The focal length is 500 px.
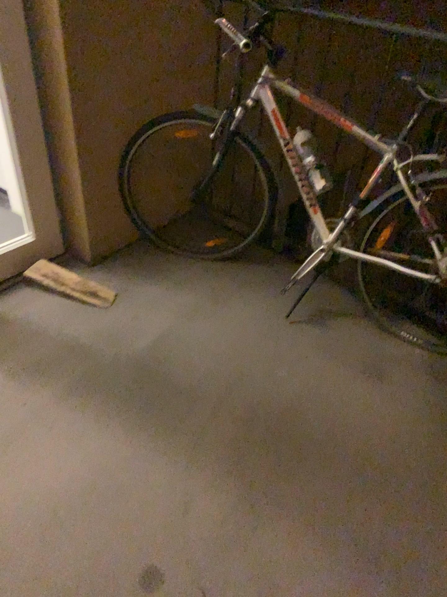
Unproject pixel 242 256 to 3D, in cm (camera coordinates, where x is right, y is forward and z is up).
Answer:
(9, 238, 17)

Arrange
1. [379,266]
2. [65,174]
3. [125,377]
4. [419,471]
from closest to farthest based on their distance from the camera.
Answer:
[419,471] → [125,377] → [379,266] → [65,174]

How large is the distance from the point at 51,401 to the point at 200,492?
584mm

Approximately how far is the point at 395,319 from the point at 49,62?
1.63m

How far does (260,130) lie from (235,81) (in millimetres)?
518

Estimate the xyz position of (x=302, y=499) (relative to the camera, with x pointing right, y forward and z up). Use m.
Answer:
(0.22, 1.39, -0.58)

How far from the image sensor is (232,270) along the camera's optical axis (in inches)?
88.8

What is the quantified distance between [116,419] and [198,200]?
111 centimetres

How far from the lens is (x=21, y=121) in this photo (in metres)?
1.89

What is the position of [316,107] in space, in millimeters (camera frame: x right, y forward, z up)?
(333, 1755, 654)

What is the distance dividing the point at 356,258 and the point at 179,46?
1.19 meters

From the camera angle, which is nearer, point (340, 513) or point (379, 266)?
point (340, 513)

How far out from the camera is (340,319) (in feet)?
6.68

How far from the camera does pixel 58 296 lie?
2.05 metres

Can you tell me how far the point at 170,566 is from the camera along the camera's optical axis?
4.06ft

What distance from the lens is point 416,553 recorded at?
128 cm

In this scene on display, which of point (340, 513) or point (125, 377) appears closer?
point (340, 513)

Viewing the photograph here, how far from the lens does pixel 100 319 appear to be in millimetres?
1946

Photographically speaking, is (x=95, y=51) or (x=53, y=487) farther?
(x=95, y=51)

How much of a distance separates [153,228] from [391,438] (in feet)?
4.81

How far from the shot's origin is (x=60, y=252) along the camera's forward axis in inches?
87.1

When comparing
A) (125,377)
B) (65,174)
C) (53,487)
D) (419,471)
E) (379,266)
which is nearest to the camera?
(53,487)

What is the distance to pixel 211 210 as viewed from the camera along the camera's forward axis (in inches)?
106
